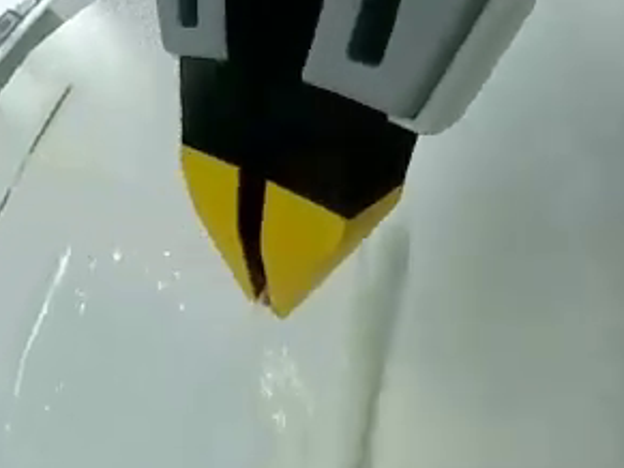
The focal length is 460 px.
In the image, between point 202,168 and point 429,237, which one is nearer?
point 202,168

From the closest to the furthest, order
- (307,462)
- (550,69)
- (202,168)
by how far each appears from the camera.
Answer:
1. (202,168)
2. (307,462)
3. (550,69)

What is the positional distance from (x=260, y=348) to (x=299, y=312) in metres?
0.021

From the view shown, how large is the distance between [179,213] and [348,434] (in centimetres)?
15.4

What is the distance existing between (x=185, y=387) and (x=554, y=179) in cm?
17.0

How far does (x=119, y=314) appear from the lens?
0.223 m

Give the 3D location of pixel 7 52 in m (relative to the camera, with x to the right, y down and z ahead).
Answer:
(-1.943, -1.237, 2.277)

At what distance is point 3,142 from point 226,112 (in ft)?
2.271

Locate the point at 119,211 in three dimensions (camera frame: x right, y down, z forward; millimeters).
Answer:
(-124, -17, 276)

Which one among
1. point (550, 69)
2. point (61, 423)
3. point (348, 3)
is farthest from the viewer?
point (61, 423)

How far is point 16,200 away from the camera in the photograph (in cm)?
40.5

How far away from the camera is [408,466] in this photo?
12.4 centimetres

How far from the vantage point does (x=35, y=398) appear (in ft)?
0.736

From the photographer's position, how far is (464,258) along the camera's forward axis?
0.154 m

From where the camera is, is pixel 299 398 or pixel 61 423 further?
pixel 61 423

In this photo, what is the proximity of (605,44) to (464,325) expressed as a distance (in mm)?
162

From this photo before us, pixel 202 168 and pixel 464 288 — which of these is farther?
pixel 464 288

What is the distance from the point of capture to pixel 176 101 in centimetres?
31.9

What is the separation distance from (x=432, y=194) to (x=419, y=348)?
6.3cm

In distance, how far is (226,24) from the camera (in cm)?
8.3

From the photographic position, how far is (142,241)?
0.805 ft

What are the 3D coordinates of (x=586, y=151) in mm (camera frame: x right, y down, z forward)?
(106, -35, 153)

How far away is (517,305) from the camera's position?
13.6 centimetres
